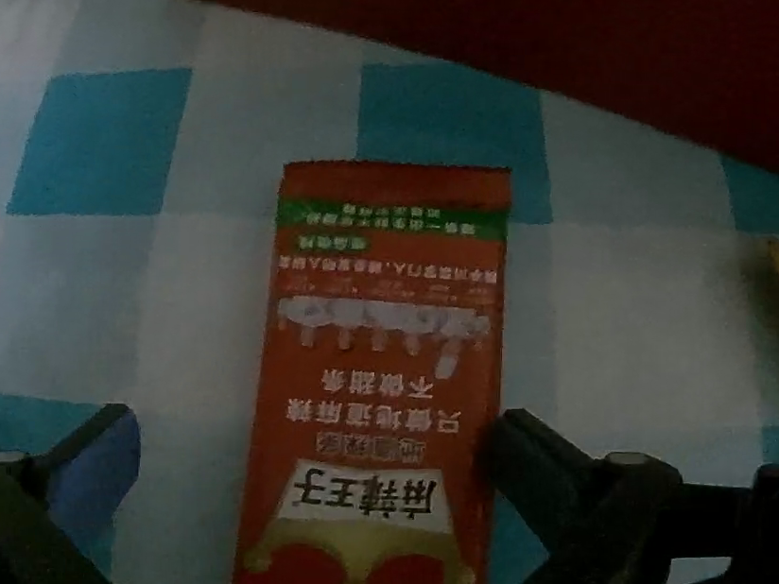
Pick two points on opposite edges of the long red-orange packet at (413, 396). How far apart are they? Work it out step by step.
Real span ≈ 5.3 cm
Opposite edges: (258, 384), (500, 403)
Apparent span = sqrt((500 - 258)^2 + (403 - 384)^2) = 243 px
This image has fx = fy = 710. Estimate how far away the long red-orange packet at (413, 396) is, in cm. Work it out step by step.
Distance = focal length * real span / apparent span = 710 * 5.3 / 243 = 15.5 cm
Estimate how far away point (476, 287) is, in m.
0.16
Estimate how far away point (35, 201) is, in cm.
20.5
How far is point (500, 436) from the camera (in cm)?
12.5
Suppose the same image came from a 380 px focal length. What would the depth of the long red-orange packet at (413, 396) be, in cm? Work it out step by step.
Distance = focal length * real span / apparent span = 380 * 5.3 / 243 = 8.3 cm
